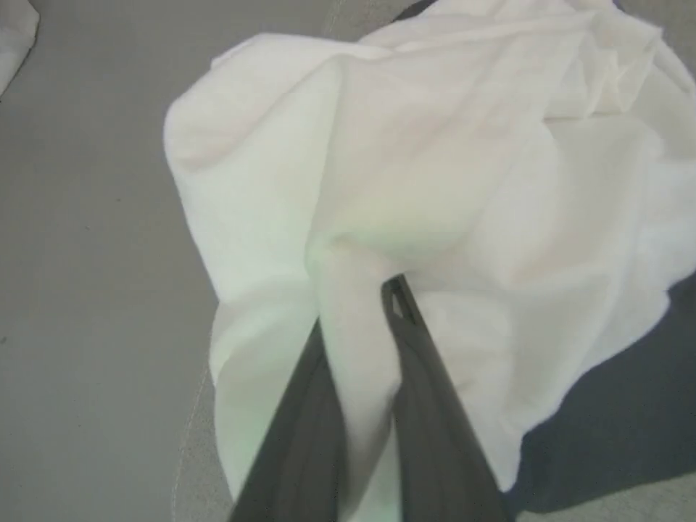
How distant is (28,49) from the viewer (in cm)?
79.0

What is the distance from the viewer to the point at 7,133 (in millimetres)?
845

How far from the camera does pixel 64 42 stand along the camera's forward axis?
80.7 centimetres

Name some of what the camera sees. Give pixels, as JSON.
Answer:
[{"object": "garment", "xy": [475, 182]}]

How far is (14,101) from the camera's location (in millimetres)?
832

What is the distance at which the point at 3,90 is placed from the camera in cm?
83.2

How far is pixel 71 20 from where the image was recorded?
2.650 feet
